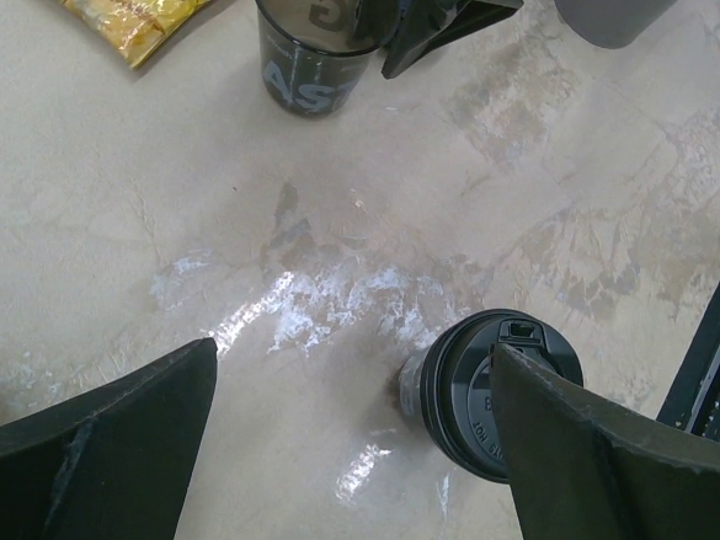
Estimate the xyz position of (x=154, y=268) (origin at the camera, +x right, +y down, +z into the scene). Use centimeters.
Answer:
(-12.9, -0.1, 30.6)

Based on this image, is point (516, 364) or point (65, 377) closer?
point (516, 364)

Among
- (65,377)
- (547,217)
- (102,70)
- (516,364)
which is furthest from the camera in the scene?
(547,217)

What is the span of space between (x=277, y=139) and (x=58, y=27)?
0.161 metres

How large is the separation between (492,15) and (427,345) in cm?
20.9

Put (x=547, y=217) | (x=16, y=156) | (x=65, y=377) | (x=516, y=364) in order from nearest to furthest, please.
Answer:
(x=516, y=364), (x=65, y=377), (x=16, y=156), (x=547, y=217)

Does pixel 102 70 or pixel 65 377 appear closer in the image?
pixel 65 377

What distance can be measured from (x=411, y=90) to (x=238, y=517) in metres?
0.332

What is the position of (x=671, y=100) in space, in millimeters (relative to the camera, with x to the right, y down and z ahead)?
(315, -172, 471)

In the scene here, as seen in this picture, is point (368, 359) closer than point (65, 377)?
No

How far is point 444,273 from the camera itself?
1.171 feet

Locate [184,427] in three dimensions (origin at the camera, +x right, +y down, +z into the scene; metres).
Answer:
(-0.045, 0.040, 0.123)

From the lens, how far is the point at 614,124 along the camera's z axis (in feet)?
1.449

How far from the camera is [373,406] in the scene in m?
0.319

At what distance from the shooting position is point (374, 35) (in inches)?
10.45

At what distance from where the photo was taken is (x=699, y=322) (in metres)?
0.410

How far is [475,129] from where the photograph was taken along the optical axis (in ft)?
1.304

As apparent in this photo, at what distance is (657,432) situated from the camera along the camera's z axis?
8.0 centimetres

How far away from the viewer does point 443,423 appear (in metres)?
0.227

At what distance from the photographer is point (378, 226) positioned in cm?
35.2

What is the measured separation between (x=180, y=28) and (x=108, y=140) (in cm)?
10.2

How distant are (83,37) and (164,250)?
160 mm

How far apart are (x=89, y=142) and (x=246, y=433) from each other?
213mm
